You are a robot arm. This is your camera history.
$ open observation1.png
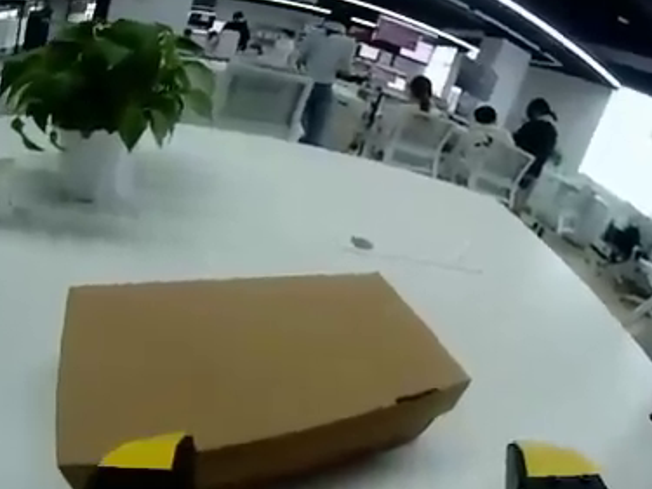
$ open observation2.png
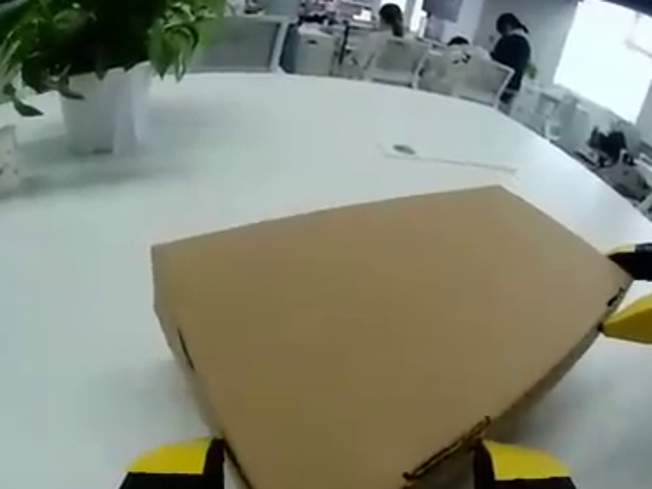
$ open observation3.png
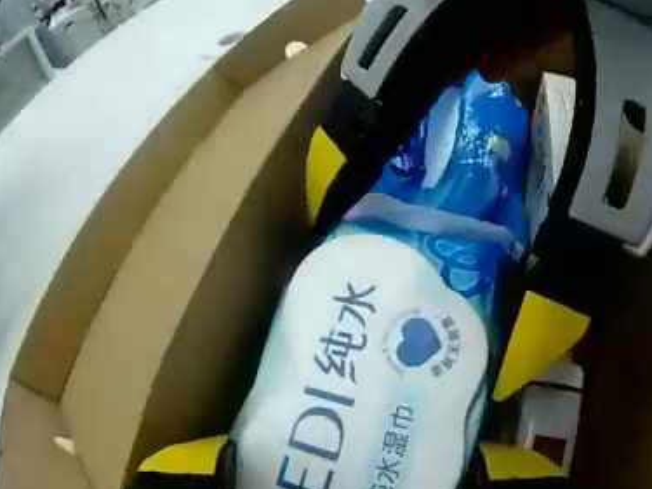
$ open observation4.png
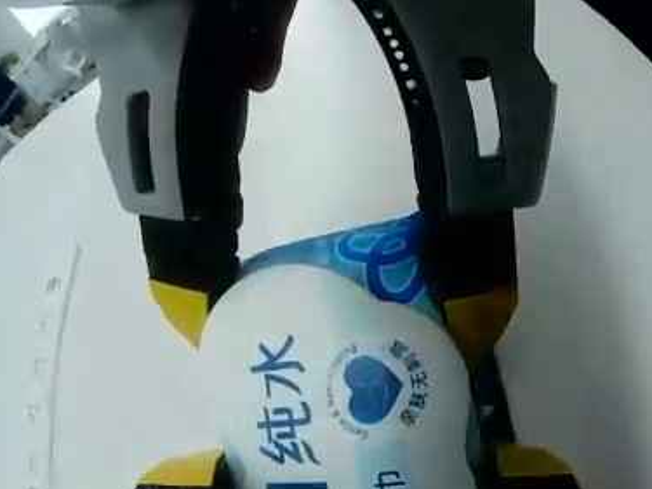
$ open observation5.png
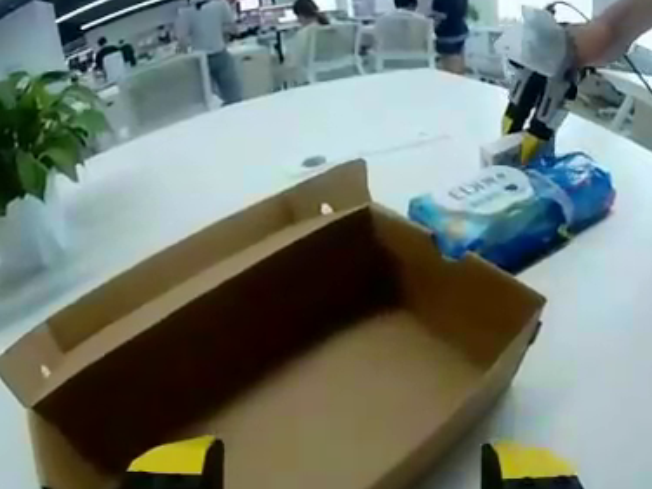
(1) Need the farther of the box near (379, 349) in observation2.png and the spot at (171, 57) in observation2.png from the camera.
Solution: The farther one is the spot at (171, 57) in observation2.png.
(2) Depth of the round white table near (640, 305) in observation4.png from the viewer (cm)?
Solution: About 14.2 centimetres from the camera.
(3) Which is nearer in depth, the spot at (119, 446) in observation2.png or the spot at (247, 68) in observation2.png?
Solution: The nearer one is the spot at (119, 446) in observation2.png.
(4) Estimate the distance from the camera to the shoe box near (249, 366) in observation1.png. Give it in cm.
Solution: About 22.8 centimetres from the camera.
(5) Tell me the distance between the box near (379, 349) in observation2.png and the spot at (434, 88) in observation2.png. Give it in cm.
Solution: ~326.9 centimetres
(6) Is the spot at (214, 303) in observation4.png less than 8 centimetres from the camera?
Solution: nope
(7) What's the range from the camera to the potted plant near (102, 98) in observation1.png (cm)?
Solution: It's 42.1 centimetres away.
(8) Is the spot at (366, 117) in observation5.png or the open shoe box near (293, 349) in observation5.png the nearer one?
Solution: The open shoe box near (293, 349) in observation5.png, it seems.
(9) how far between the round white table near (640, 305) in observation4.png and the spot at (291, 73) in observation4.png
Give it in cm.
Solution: Around 32.9 centimetres.
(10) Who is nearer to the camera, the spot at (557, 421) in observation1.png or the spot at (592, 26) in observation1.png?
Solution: The spot at (557, 421) in observation1.png is the nearer one.
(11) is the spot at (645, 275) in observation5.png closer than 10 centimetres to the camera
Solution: nope
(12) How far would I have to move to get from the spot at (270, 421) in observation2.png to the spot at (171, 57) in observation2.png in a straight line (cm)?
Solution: Roughly 41.1 centimetres in a straight line.
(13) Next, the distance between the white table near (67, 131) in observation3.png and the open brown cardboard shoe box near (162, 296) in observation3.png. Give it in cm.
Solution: Estimated: 46.7 centimetres.
